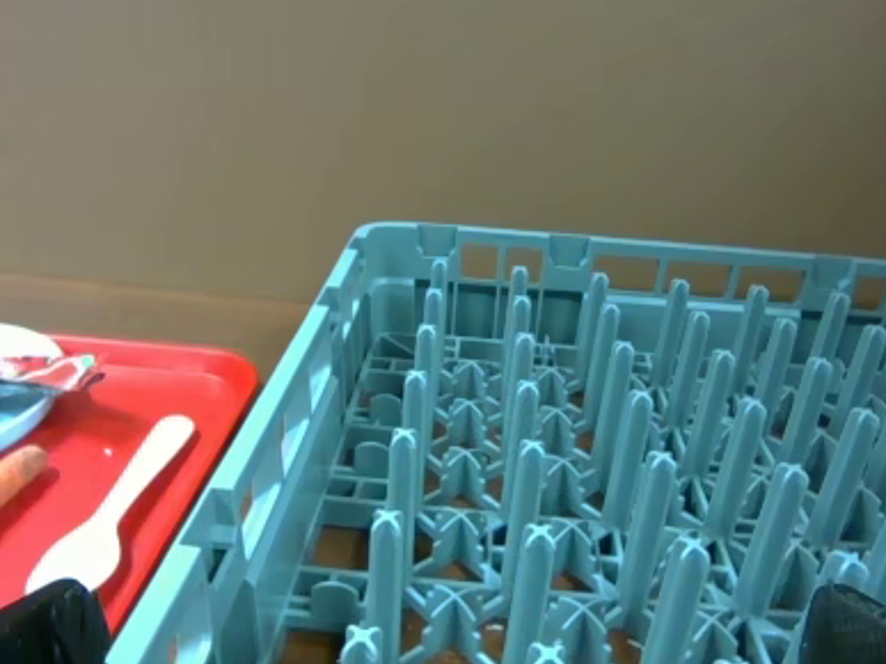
Question: For the red tray at pixel 214,390, what's the left/right correction for the gripper (m)?
Answer: left 0.16

Question: By how much should the gripper move forward to bring its tips level with the red tray at pixel 214,390 (m)? Just the number.
Answer: 0.37

